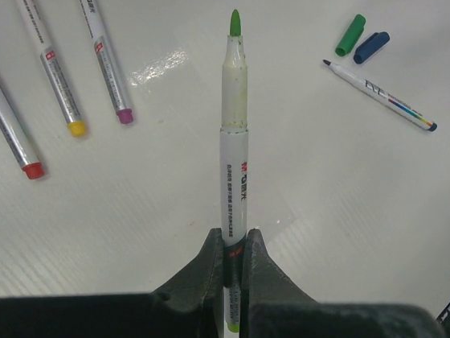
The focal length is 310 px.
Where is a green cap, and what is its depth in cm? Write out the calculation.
Location: (356, 29)
Edges: (339, 56), (363, 16)
Apparent size = √((363 − 339)² + (56 − 16)²) = 47 px
True size ≈ 4.4 cm
Depth = focal length × true size ÷ apparent size = 310 × 4.4 ÷ 47 = 29.0 cm
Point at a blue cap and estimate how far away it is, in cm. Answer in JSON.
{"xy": [377, 39], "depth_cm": 28.7}
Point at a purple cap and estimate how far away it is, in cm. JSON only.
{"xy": [125, 116], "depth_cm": 20.8}
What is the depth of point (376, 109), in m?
0.292
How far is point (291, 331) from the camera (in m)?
0.032
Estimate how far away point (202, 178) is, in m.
0.230
